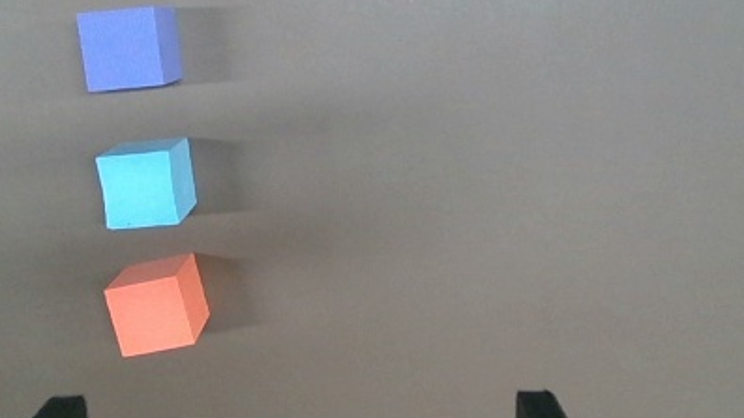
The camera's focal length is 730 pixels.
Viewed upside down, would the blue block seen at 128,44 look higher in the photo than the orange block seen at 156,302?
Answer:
no
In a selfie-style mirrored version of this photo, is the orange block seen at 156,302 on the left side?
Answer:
no
